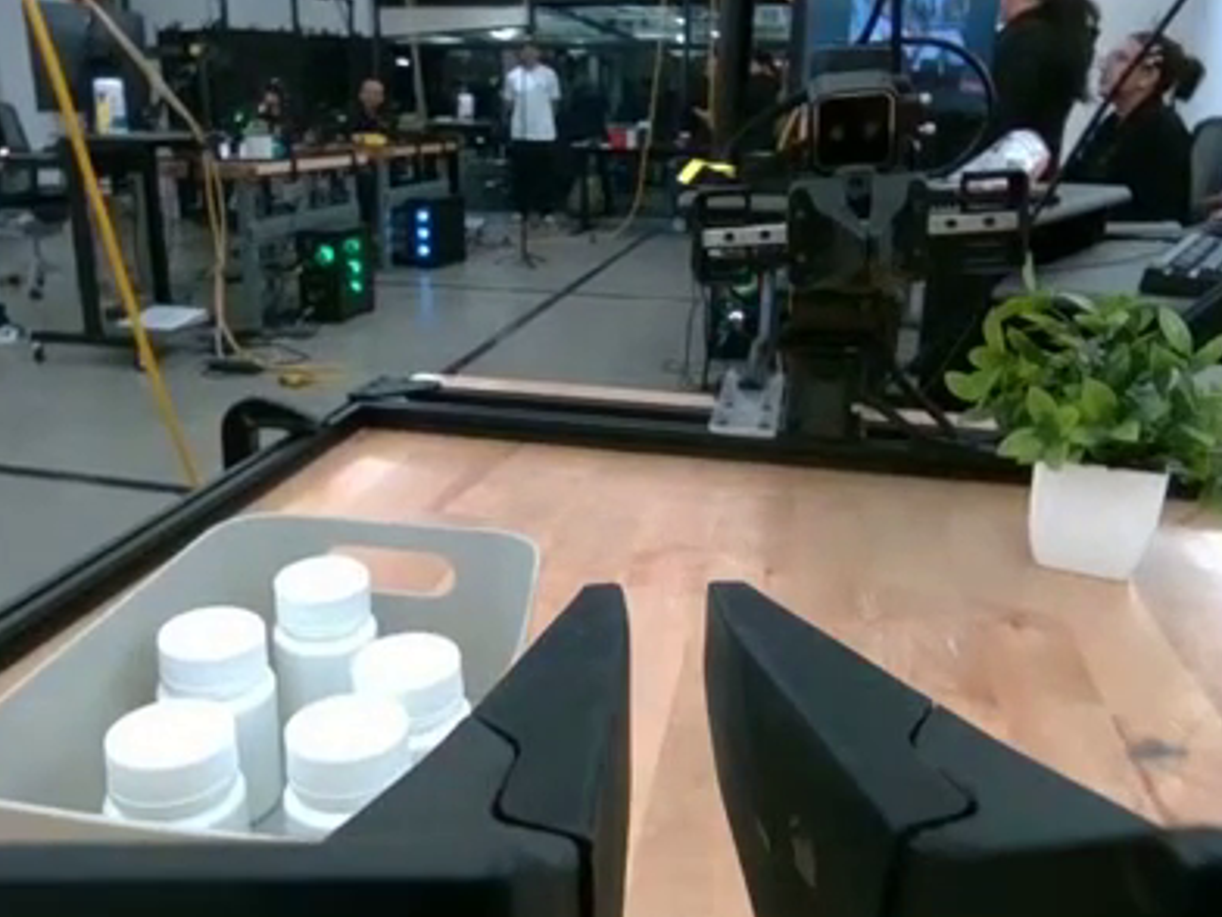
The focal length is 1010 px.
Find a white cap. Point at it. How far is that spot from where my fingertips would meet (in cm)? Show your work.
Where the fingertips would meet: pixel (659, 615), depth ≈ 11.0 cm
White cap: pixel (325, 581), depth ≈ 39.3 cm
Forward = object depth - fingertip depth = 39.3 - 11.0 = 28.3 cm
Right of the fingertips ≈ -10.4 cm
Down from the fingertips ≈ 3.7 cm
Straight-line distance = √(forward² + right² + down²) = √(28.3² + (-10.4)² + 3.7²) = 30.4 cm
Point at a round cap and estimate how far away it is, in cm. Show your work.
Position in the image: (173, 740)
Edge pixels: (107, 760), (235, 748)
Span in pixels = √((235 - 107)² + (760 - 748)²) = 129 px
Actual span ≈ 3.5 cm
Distance = focal length · actual span / span in pixels = 1010 · 3.5 / 129 = 27.4 cm
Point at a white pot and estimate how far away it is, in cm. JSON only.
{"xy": [1095, 503], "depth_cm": 54.7}
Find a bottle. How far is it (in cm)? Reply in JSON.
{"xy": [216, 672], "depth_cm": 34.5}
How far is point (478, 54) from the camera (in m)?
5.576
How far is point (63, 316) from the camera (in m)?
4.776
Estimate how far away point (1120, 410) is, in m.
0.527
